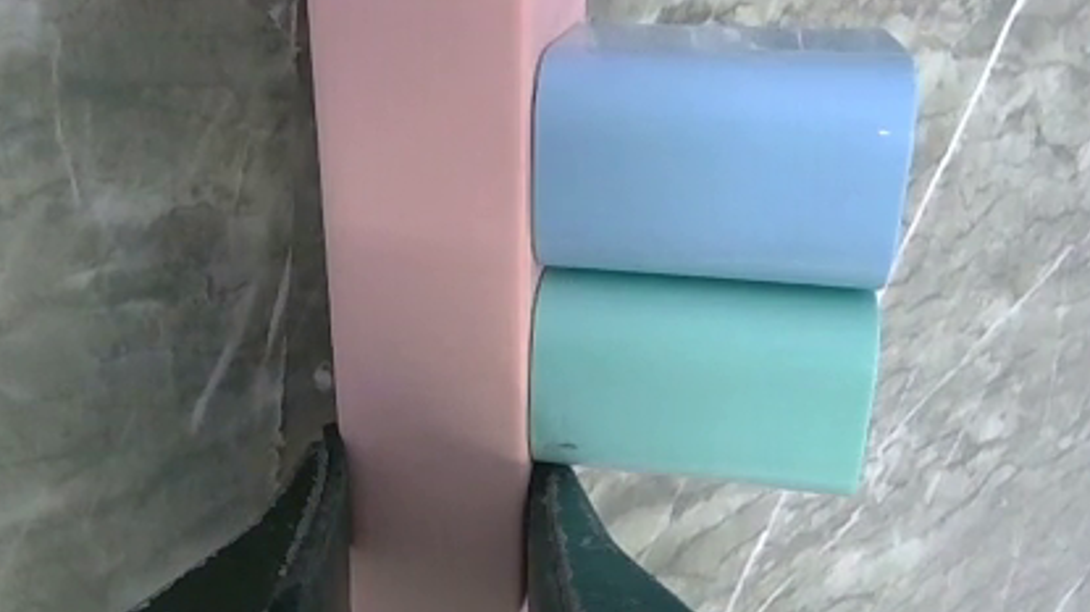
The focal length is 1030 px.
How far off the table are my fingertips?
~0.032 m
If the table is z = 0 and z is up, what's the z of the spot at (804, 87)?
~0.067 m
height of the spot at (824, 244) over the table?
~0.071 m
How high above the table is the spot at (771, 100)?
~0.065 m
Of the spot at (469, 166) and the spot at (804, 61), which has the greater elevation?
the spot at (804, 61)
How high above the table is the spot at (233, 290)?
~0.000 m
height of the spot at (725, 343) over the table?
~0.064 m
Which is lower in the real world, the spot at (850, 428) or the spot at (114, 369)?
the spot at (114, 369)
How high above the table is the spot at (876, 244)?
~0.075 m
